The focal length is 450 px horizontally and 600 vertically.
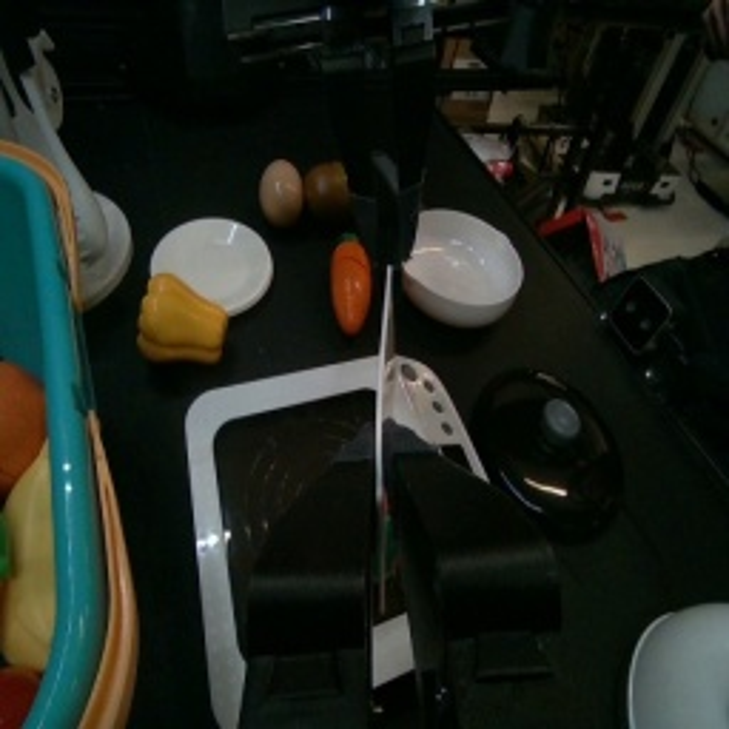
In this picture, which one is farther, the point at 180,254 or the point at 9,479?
the point at 180,254

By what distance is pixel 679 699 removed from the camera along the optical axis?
22.5cm

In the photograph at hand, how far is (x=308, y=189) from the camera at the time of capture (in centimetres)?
43.6

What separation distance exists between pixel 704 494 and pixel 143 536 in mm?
406

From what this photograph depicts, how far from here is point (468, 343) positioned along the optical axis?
394 mm

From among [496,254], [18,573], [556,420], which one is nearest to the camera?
[18,573]

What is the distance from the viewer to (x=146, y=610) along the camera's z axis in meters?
0.242

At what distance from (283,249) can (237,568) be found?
9.81 inches

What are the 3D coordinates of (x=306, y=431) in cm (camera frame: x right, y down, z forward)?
(-3.8, 3.1, 29.0)

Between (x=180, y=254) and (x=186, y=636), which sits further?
(x=180, y=254)

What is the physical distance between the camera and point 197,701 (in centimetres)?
22.4

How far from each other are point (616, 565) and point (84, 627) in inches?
12.19

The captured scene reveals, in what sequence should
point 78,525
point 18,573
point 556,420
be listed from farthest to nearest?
point 556,420, point 18,573, point 78,525

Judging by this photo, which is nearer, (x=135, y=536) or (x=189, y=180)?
(x=135, y=536)

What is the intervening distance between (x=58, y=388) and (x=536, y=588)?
0.532 feet

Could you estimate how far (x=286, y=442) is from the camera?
28.2 cm

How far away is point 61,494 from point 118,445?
0.166 meters

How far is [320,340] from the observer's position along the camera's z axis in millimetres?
369

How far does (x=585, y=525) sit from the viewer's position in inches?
11.98

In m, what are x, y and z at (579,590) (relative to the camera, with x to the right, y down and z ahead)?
(0.139, 0.109, 0.287)

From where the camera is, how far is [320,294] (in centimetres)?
39.8

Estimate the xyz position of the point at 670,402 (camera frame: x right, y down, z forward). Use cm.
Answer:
(27.2, 2.4, 39.4)
